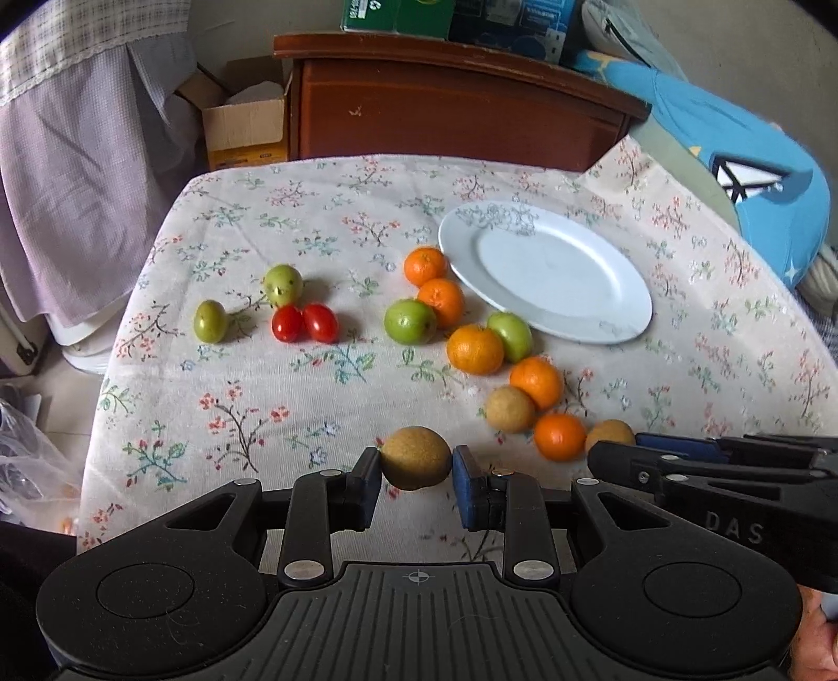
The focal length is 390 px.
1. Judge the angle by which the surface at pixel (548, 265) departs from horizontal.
0 deg
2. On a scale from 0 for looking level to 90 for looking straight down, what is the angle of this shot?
46 deg
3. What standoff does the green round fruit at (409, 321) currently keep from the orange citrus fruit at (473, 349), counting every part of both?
1.2 cm
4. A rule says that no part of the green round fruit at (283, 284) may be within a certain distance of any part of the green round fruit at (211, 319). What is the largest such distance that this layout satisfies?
3.1 cm
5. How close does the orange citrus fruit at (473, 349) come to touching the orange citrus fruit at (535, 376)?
1.0 cm
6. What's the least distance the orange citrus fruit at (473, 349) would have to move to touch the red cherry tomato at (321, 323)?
6.8 cm
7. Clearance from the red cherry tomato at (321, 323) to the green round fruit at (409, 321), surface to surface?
3.1 cm
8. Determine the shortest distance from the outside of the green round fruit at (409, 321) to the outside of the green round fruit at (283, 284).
6.1 cm
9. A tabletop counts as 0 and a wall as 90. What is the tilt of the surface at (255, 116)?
81 deg
